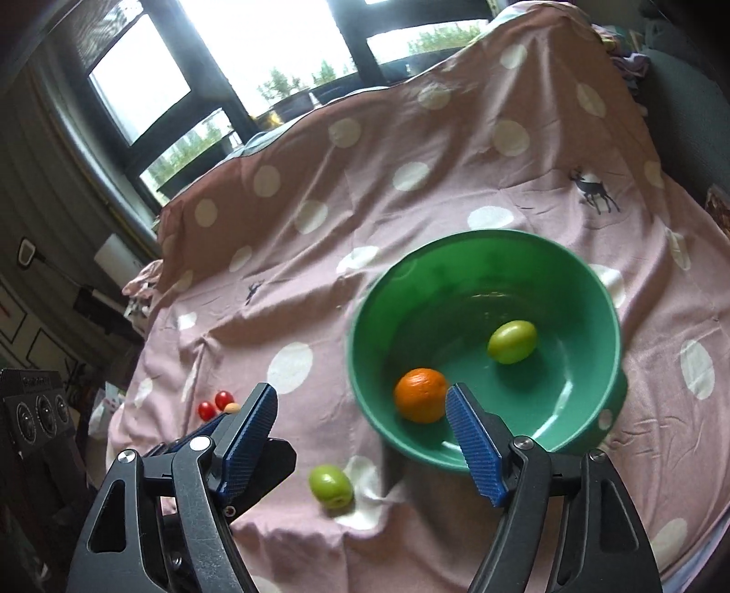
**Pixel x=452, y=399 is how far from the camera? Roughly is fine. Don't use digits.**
eleven centimetres

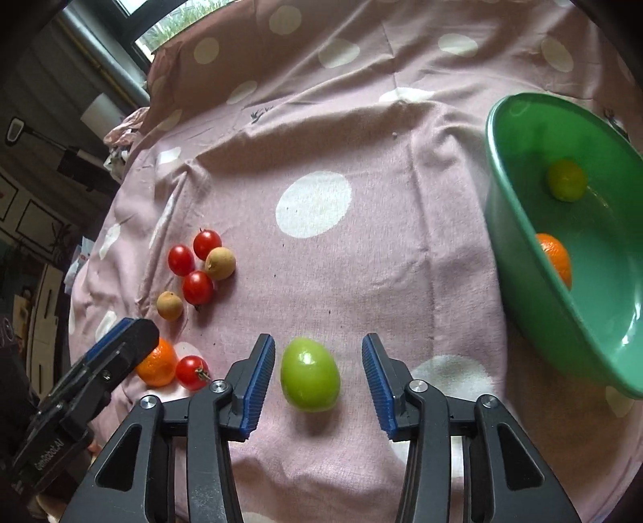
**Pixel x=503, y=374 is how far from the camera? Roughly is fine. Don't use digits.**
eight centimetres

